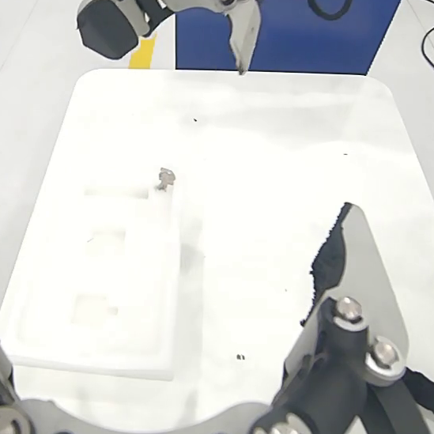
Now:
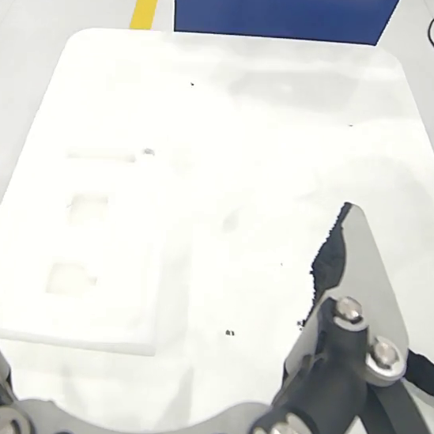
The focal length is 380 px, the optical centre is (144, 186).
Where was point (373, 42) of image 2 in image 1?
[363, 72]
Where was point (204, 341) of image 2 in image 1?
[217, 366]
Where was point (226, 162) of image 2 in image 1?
[230, 194]
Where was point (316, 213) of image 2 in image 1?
[316, 239]
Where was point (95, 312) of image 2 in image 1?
[116, 342]
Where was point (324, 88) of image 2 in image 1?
[319, 118]
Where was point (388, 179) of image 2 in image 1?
[383, 205]
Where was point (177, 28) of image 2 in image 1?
[178, 66]
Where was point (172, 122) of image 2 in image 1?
[178, 157]
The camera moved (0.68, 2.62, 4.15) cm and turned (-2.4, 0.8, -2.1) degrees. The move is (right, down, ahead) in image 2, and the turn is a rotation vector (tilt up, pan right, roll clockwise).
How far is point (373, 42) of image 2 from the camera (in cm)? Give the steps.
In image 1: (363, 72)
Lens distortion: too large to triangulate
Estimated depth ≈ 72.4 cm
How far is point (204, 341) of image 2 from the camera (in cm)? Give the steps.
In image 1: (217, 366)
Lens distortion: small
Corrected for the turn = (217, 366) rotated by (2.4, -0.8, 2.1) degrees = (204, 349)
Parallax in y = 349 − 341 = 8 px, too small to triangulate
Estimated depth ≈ 40.1 cm
